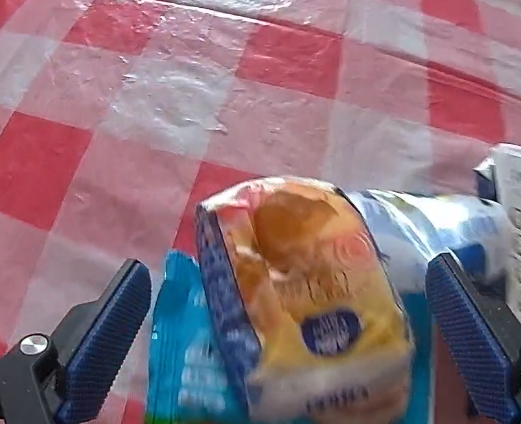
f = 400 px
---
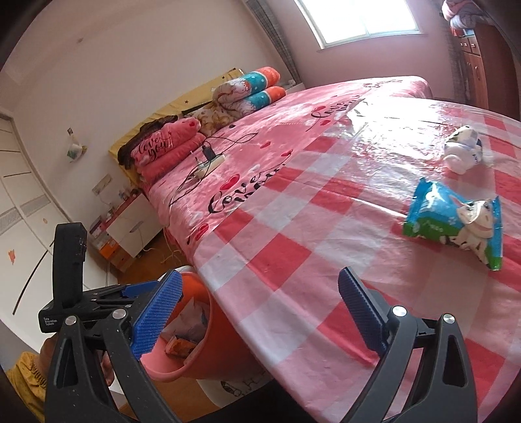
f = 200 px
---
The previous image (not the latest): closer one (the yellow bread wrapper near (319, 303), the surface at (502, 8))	the yellow bread wrapper near (319, 303)
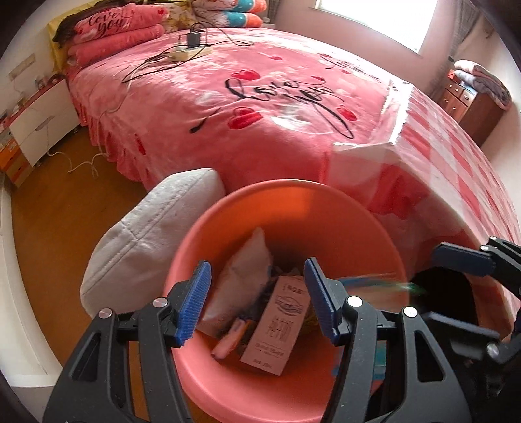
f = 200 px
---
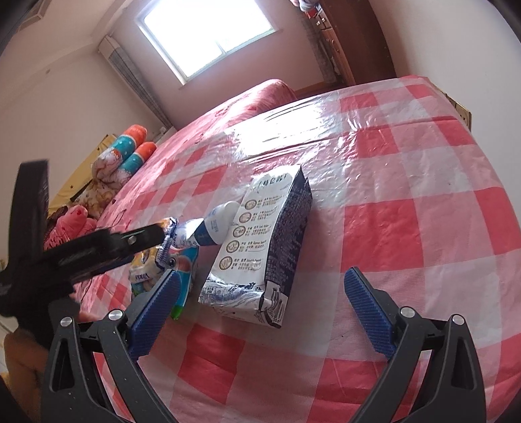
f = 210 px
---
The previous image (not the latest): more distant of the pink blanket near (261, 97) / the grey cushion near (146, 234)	the pink blanket
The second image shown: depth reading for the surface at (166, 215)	87.0 centimeters
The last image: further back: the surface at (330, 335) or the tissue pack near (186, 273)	the tissue pack near (186, 273)
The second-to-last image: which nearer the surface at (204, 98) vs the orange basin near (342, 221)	the orange basin near (342, 221)
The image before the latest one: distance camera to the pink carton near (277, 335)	20.2 centimeters
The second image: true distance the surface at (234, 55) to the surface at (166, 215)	251.1 centimeters
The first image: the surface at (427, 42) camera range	23.8 centimeters
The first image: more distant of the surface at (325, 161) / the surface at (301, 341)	the surface at (325, 161)
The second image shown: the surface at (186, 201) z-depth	75.4 centimeters
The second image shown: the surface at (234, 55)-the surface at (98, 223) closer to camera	the surface at (98, 223)
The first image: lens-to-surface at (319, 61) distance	21.9 centimeters
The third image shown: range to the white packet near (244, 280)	21.1 centimeters
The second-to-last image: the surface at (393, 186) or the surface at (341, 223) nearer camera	the surface at (393, 186)
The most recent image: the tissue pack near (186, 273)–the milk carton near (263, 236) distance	8.3 centimeters
